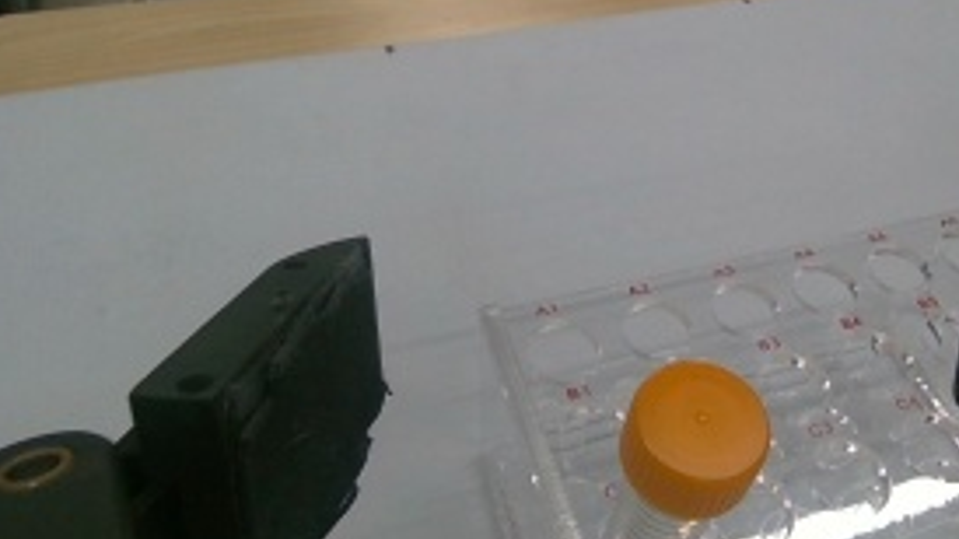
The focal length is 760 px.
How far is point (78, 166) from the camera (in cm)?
29.6
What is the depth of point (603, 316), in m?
0.184
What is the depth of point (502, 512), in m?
0.222
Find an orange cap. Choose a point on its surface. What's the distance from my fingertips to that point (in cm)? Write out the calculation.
Where the fingertips would meet: at (659, 283), depth ≈ 11.2 cm
Orange cap: at (698, 435), depth ≈ 10.8 cm
Ahead = object depth - fingertip depth = 10.8 - 11.2 = -0.4 cm
Right of the fingertips ≈ 0.5 cm
Down from the fingertips ≈ 2.2 cm
Straight-line distance = sqrt(ahead^2 + right^2 + down^2) = sqrt((-0.4)^2 + 0.5^2 + 2.2^2) = 2.3 cm
